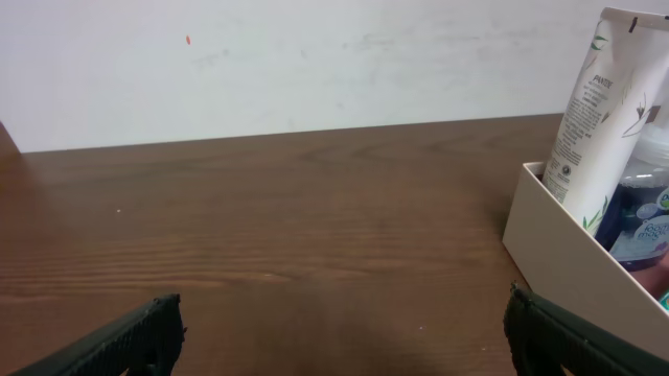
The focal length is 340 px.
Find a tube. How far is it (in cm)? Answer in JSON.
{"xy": [621, 76], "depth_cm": 21.0}
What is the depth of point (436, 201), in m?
0.412
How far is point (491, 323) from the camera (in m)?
0.270
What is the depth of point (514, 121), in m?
0.597
